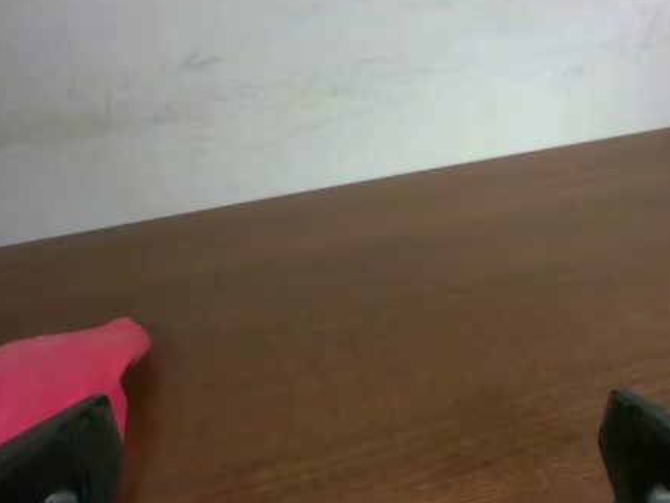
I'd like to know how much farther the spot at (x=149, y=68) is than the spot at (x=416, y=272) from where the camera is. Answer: 94 millimeters.
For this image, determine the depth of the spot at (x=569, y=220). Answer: 484 millimeters.
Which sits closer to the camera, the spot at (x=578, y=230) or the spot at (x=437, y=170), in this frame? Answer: The spot at (x=578, y=230).
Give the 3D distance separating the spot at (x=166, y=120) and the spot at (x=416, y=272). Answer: 333 millimeters.
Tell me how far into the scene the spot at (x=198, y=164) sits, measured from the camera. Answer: 596 millimeters.
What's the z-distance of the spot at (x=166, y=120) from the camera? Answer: 567 millimeters.
